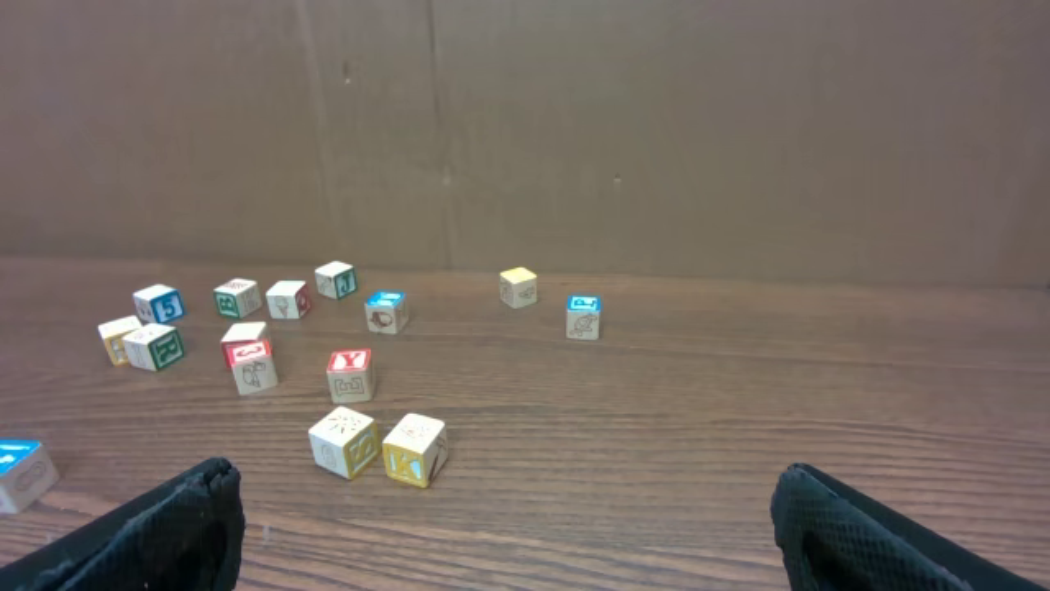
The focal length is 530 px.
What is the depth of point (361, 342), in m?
0.500
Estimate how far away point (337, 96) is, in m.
0.582
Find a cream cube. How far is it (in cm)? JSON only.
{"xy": [345, 434], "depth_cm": 33.5}
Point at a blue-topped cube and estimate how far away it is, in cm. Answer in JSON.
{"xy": [27, 468], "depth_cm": 32.6}
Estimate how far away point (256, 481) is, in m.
0.342
